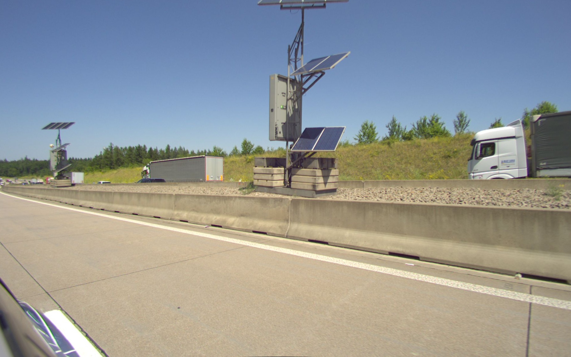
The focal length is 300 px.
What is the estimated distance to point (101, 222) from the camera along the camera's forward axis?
11.1 meters

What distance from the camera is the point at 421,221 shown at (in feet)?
18.3

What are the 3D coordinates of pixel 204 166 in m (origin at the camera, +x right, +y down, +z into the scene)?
(-8.46, -1.18, 32.70)

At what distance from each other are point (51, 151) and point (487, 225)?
36.9 metres

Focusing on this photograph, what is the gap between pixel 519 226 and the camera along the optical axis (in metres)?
4.62

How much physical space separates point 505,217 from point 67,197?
2593 centimetres

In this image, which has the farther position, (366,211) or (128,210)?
(128,210)

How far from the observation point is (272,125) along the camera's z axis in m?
9.64

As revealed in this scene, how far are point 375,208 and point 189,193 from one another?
9.34 metres

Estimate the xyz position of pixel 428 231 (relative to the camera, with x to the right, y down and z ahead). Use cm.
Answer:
(272, 97, 547)

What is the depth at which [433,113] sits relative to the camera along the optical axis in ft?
120

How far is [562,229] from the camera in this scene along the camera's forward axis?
14.1 feet

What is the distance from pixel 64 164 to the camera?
30873 millimetres

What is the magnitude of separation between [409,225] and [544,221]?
196cm

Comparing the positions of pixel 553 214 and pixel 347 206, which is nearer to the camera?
pixel 553 214

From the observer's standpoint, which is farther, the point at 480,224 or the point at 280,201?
the point at 280,201

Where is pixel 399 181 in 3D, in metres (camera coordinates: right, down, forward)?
(3.69, 0.14, 9.22)

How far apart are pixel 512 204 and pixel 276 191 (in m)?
6.06

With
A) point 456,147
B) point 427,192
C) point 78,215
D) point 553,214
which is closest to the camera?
point 553,214

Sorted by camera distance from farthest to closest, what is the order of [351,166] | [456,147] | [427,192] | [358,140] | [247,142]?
[247,142], [358,140], [351,166], [456,147], [427,192]

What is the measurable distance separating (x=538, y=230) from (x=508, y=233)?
14.8 inches

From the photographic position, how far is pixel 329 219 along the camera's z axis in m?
6.92

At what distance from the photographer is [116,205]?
15080 millimetres
